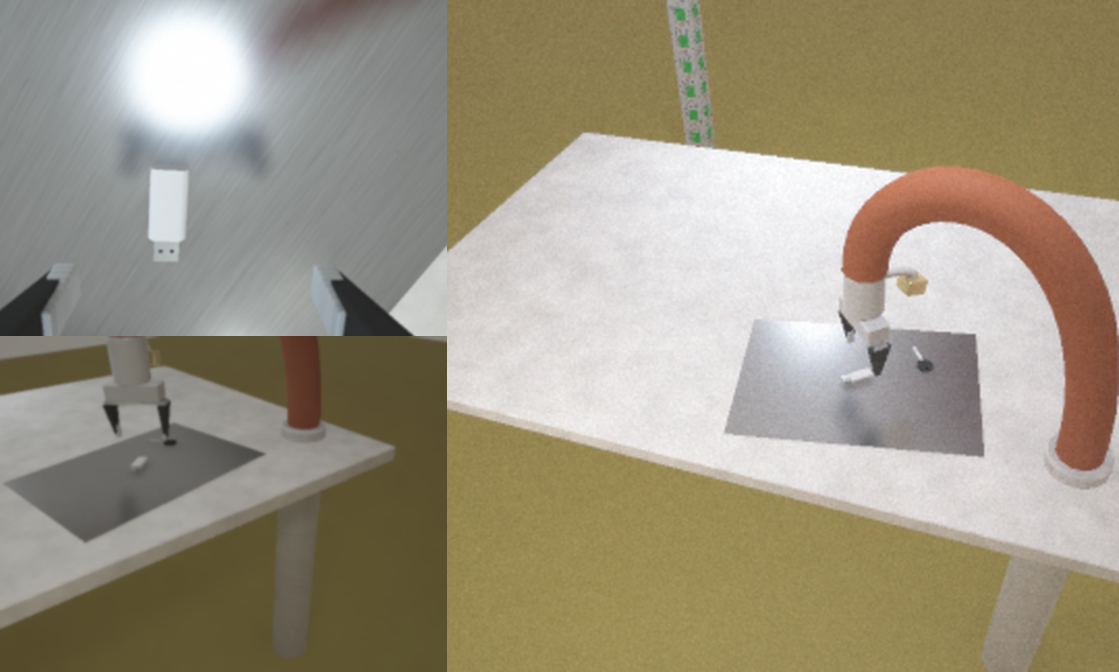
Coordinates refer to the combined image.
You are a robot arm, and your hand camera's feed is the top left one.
Along the viewing direction, how far away is the point at column 285, row 157? Round it.
=> About 17 cm
For this photo, is the point at column 446, row 310 or the USB stick @ column 167, row 209 closer to the camera?
=> The USB stick @ column 167, row 209
ok so the point at column 59, row 38 and the point at column 29, row 196, which one is further away from the camera in this shot
=> The point at column 29, row 196
Can you measure the USB stick @ column 167, row 209 to the point at column 285, row 157? Round it.
=> About 6 cm
Which one's further back, the point at column 372, row 216 or the point at column 219, row 106?
=> The point at column 372, row 216
what depth is the point at column 68, row 198 at
Round it.
=> About 16 cm
Find the distance between the point at column 446, row 310 and the point at column 68, row 198. Round it.
=> About 21 cm
